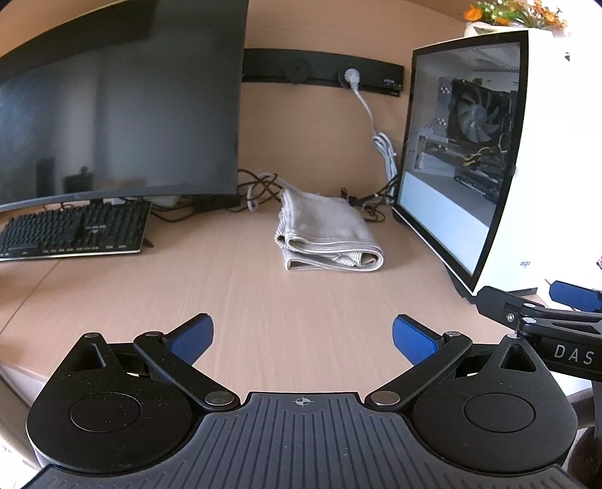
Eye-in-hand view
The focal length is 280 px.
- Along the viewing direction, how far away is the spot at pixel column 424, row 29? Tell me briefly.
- Roughly 0.516 metres from the viewpoint.
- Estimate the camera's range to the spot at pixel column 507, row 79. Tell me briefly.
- Estimated at 0.252 metres.
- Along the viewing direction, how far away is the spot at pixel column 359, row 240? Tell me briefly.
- 0.450 metres.
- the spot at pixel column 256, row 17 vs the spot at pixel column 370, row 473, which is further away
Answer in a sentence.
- The spot at pixel column 256, row 17 is the farther one.
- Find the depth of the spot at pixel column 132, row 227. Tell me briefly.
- Approximately 0.465 metres.
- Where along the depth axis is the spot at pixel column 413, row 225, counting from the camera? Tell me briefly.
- Approximately 0.574 metres.
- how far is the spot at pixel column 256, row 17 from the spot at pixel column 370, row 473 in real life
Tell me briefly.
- 0.750 metres or so.
